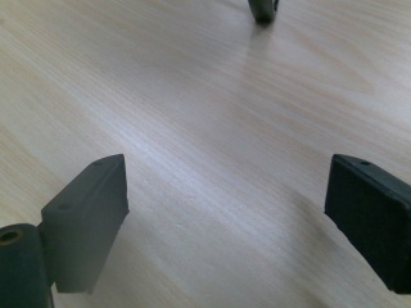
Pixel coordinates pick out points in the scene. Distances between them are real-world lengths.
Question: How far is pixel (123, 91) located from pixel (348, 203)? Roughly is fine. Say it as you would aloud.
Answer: One hundred fourteen millimetres

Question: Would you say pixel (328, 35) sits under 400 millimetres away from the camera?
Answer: Yes

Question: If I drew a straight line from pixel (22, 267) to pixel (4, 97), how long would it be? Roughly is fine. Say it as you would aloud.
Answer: One hundred twenty-five millimetres

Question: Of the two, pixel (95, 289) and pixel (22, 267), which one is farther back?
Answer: Pixel (95, 289)

